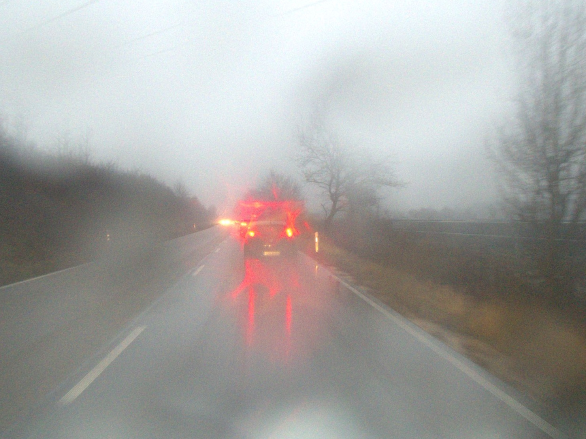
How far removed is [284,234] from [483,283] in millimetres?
6681

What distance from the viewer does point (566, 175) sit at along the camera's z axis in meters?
16.1

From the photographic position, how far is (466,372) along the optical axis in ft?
22.5

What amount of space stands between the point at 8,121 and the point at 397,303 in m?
22.5

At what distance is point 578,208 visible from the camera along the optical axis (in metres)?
14.1

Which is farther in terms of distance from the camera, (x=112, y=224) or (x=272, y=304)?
(x=112, y=224)

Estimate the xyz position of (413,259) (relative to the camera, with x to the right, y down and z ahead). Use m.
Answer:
(4.47, 1.41, 23.83)

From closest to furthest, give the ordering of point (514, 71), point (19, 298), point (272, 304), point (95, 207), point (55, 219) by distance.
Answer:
1. point (19, 298)
2. point (514, 71)
3. point (272, 304)
4. point (55, 219)
5. point (95, 207)

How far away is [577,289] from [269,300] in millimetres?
8161

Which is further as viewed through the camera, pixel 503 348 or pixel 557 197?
pixel 557 197

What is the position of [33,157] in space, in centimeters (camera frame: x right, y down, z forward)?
(-1198, -272, 2918)

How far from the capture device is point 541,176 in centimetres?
1509

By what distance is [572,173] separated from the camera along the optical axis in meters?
15.7

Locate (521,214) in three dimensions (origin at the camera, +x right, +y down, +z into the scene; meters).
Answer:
(5.81, -0.12, 16.34)

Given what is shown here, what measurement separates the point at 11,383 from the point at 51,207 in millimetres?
27970

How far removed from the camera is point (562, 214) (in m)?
15.8

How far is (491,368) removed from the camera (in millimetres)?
6920

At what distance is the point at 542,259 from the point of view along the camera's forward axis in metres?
15.8

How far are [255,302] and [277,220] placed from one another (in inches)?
94.4

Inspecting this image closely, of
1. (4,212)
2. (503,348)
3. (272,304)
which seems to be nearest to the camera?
(503,348)

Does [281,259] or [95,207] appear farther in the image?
[95,207]

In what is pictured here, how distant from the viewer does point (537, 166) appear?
51.7ft

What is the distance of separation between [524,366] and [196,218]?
239 feet
